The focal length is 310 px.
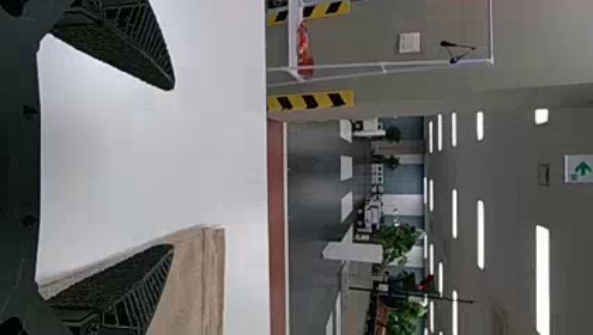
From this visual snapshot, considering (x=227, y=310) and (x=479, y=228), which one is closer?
(x=227, y=310)

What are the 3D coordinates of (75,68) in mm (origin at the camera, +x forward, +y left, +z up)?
(235, 173, 78)

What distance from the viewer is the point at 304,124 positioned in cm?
394.9

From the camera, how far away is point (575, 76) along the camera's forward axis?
1.68 meters

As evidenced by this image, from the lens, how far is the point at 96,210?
25.2cm

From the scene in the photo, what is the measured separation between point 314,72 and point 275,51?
348mm

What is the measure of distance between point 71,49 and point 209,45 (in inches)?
7.87

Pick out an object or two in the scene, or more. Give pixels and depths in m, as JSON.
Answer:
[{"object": "towel", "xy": [197, 279], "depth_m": 0.373}]

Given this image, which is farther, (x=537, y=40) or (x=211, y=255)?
(x=537, y=40)

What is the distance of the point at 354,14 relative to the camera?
206.3cm

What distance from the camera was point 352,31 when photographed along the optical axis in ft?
6.78

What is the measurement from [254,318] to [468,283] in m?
7.67

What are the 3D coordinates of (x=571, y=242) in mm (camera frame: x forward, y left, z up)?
(2907, -2634, -724)

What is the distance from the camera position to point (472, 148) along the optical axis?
6.36 metres

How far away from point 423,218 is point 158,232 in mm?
11776

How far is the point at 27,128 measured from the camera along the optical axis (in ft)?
0.31

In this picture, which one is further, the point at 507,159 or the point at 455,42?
the point at 507,159

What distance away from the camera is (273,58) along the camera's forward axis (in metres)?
2.21
